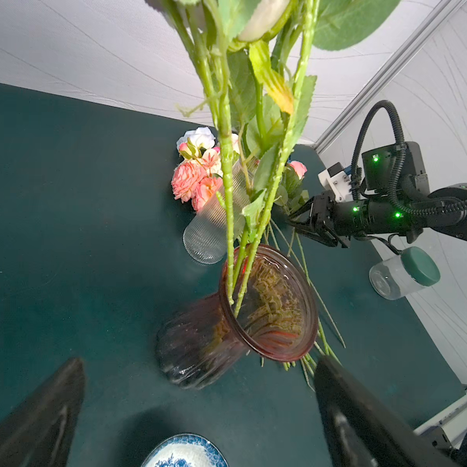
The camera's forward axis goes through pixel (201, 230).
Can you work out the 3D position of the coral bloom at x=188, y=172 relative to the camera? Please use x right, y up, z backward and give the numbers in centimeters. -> (-1.9, 9.2, -47.5)
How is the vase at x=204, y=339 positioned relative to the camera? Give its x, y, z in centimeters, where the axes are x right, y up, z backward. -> (0.5, -10.9, -27.1)
